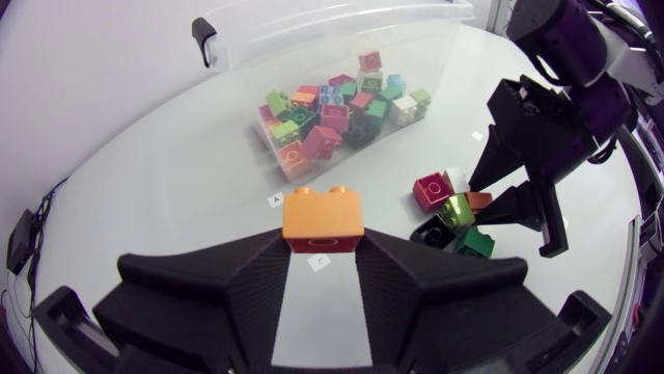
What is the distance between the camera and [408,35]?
0.178 m

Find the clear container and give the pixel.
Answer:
(334, 16)

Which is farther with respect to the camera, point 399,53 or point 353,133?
point 353,133

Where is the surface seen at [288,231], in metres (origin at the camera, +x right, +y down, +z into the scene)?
(-0.013, 0.024, 0.087)

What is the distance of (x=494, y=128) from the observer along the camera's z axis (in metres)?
0.180

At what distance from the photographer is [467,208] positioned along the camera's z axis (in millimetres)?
195

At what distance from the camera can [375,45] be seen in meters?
0.168

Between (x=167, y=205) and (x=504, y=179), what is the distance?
0.450m

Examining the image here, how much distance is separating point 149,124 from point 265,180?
1.074ft

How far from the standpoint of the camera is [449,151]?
0.918 ft

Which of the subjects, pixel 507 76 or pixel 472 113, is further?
pixel 507 76

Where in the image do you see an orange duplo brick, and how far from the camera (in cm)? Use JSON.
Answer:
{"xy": [323, 217], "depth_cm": 9.1}

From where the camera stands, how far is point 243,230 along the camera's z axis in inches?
9.32

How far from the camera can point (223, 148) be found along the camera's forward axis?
31.6 cm

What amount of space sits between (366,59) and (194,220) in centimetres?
25.2

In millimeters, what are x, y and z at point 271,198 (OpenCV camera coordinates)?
(-57, 33, 258)

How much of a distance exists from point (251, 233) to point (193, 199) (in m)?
0.098

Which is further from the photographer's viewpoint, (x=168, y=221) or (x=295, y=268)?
(x=168, y=221)

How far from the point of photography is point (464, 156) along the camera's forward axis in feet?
0.893
